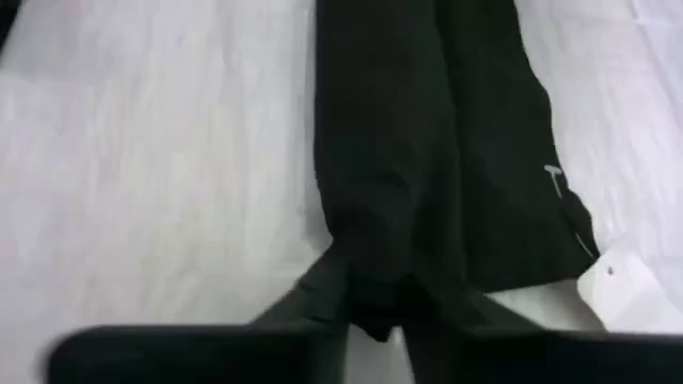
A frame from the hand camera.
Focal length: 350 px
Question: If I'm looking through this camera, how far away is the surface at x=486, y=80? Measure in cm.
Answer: Around 15.4 centimetres.

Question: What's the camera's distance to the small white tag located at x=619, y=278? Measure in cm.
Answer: Around 13.6 centimetres.

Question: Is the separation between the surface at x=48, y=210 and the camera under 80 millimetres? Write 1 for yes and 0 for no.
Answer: 0

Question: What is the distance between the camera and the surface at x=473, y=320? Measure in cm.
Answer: Around 6.0 centimetres.

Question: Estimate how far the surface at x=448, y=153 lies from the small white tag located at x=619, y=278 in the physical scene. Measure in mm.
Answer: Around 86 millimetres.

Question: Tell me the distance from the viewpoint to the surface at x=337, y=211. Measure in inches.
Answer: Around 4.5 inches.

